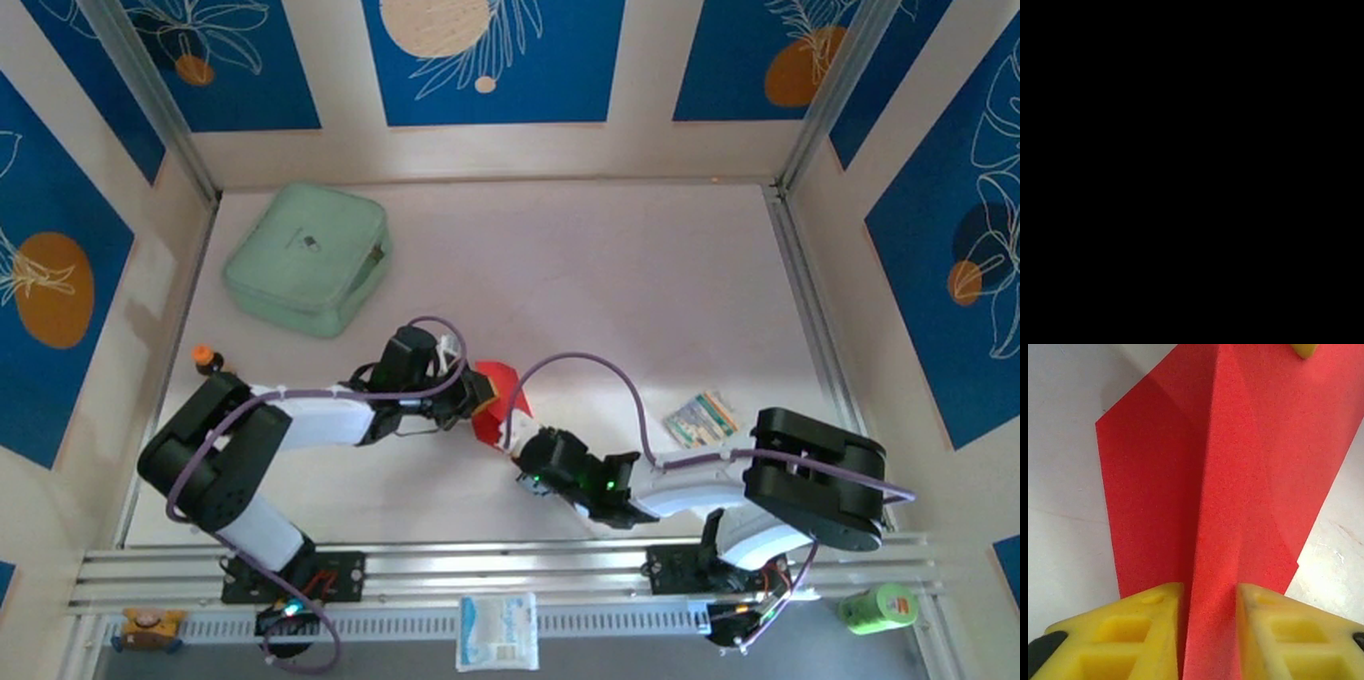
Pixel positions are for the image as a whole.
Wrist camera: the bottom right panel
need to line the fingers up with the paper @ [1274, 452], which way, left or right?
The lateral correction needed for the paper @ [1274, 452] is to the right.

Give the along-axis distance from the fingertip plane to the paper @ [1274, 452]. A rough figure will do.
Looking down the gripper's axis, the fingertips are behind the paper @ [1274, 452] by 4 cm.

